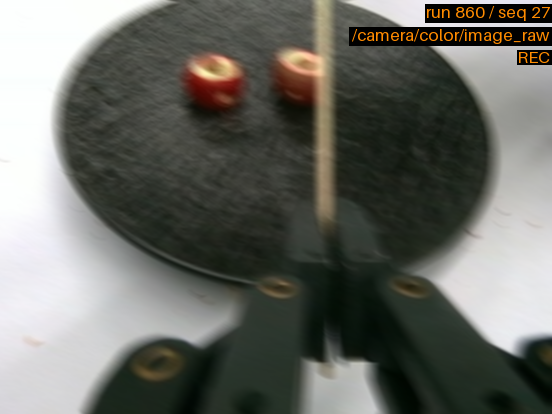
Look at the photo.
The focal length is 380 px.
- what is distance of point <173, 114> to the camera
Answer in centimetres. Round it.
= 19
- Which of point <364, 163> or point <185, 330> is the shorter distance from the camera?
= point <185, 330>
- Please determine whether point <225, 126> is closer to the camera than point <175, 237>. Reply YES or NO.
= NO
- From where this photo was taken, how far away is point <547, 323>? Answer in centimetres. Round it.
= 15
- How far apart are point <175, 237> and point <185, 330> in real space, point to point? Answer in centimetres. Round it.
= 3
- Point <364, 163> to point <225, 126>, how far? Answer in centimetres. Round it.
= 7
